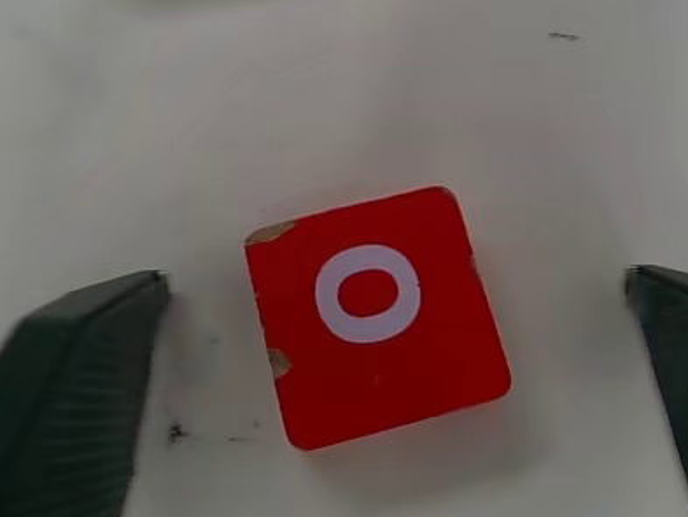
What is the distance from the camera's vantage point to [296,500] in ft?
0.35

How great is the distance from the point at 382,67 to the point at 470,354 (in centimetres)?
5.6

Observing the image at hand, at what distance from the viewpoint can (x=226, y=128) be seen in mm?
122

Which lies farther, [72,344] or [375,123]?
[375,123]

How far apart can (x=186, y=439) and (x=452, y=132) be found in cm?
6.8

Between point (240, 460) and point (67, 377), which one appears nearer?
point (67, 377)

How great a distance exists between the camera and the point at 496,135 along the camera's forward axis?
12.3 centimetres

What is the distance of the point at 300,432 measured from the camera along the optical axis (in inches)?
3.86

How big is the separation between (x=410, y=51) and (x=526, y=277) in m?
0.05

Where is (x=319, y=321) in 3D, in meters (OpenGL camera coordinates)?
(-0.003, -0.009, -0.101)

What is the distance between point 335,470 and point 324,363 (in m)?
0.02

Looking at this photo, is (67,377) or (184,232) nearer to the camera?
(67,377)

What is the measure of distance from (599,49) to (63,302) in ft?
0.33

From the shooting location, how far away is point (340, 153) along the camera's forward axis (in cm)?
12.2

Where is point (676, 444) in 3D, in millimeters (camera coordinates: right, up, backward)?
(43, -24, -89)

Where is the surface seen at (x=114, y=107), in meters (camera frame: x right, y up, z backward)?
(-0.041, 0.027, -0.123)

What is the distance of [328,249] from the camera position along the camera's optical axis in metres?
0.10

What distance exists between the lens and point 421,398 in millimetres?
99

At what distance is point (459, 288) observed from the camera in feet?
0.34

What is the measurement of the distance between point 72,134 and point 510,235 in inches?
3.10

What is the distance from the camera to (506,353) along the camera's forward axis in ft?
0.37
